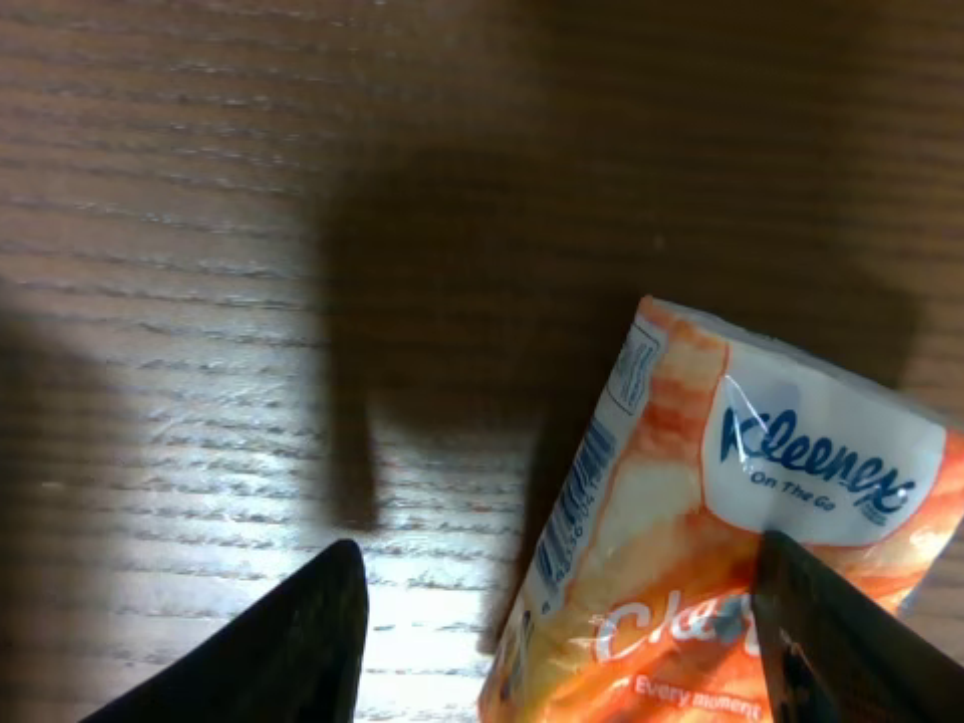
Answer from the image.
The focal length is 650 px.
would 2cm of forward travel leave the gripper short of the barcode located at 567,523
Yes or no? no
